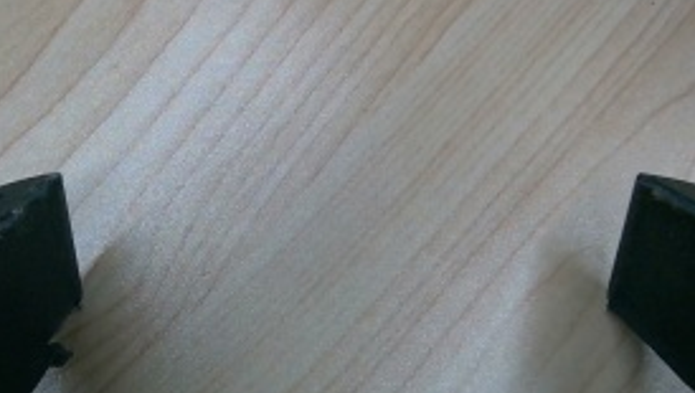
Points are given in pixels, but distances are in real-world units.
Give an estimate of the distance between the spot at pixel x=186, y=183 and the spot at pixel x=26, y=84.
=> 41 mm
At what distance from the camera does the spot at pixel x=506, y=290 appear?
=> 98 mm
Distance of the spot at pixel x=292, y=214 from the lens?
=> 100 mm
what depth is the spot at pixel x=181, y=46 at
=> 113 mm
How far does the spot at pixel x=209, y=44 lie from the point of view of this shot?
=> 114 mm
